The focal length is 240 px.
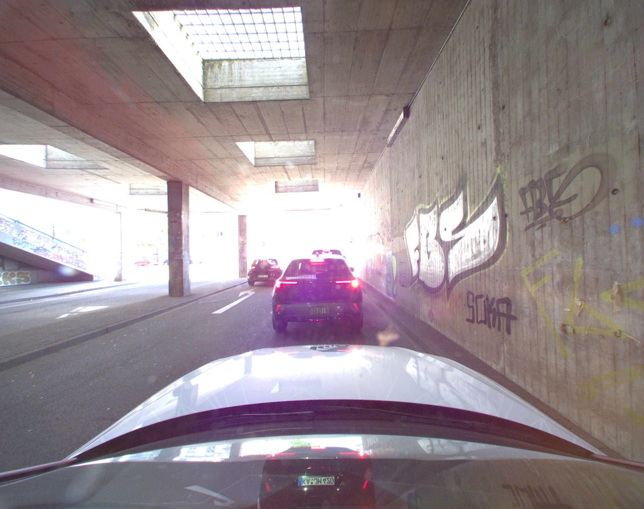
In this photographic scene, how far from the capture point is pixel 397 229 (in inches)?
268

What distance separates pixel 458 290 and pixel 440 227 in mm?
1153

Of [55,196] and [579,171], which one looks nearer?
[579,171]

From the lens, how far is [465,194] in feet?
11.4

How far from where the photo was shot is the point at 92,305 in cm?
776

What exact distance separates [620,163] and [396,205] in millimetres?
5214

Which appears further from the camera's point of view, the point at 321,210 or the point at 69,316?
the point at 321,210

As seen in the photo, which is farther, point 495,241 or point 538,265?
point 495,241

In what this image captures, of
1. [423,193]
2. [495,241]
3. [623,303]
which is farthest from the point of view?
[423,193]

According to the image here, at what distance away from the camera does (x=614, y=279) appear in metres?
1.72

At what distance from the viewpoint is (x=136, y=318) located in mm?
5678

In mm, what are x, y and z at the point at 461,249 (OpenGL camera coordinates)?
(2020, 50, -3614)

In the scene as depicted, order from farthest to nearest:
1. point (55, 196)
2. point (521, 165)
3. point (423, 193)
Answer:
point (55, 196)
point (423, 193)
point (521, 165)

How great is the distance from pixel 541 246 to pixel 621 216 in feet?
2.13

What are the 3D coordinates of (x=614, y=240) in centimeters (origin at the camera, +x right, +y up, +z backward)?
(206, 9, -172)

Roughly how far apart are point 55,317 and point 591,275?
10.0 metres

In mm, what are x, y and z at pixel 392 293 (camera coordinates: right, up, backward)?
(2030, -1233, -7451)

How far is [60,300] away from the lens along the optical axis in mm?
9244

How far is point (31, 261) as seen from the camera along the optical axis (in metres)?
13.3

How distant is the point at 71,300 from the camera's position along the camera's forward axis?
9.11 meters

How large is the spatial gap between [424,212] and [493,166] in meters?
2.03

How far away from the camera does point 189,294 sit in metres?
8.88

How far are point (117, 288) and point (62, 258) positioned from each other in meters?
4.04
